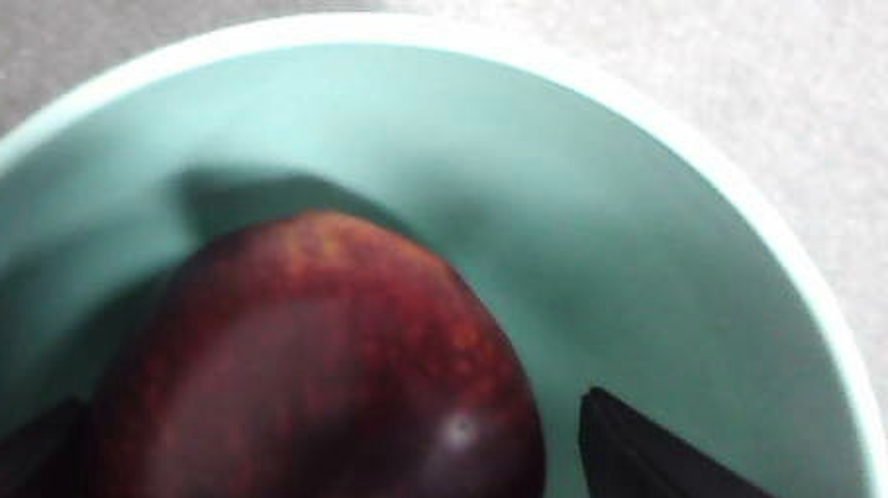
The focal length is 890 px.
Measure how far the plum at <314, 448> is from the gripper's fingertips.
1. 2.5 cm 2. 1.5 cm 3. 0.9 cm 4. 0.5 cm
1

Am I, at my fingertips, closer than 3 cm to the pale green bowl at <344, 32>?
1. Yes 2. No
2

